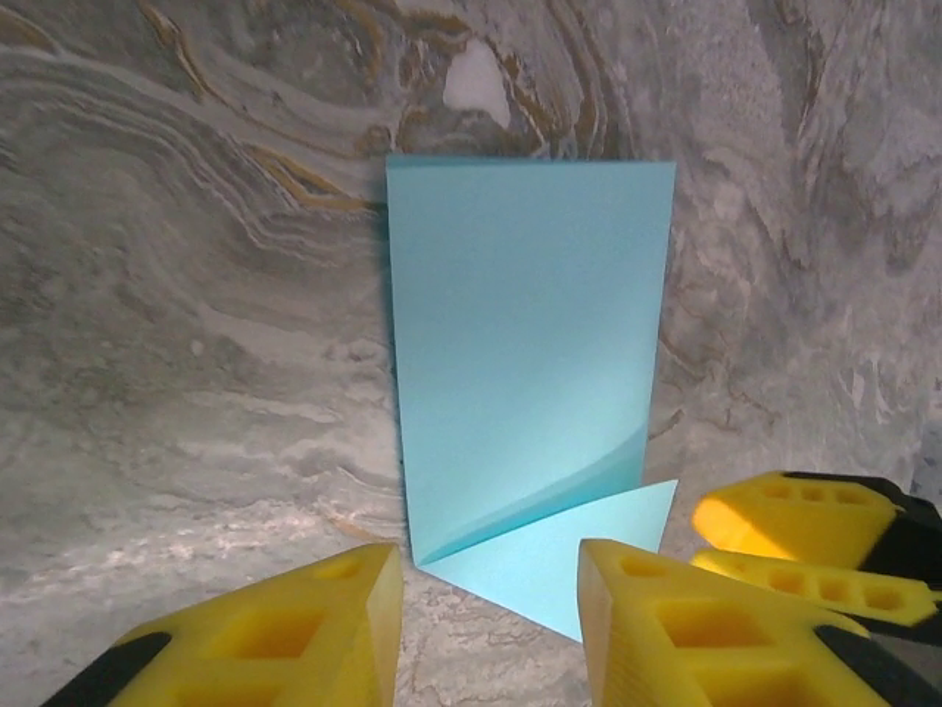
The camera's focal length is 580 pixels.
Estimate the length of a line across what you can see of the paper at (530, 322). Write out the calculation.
Physical span: about 14.5 cm
Edge pixels: (530, 159), (532, 618)
Span in pixels = sqrt((532 - 530)^2 + (618 - 159)^2) = 459 px
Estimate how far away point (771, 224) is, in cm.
25.7
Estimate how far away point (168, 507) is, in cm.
11.2
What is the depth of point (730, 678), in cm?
5.7
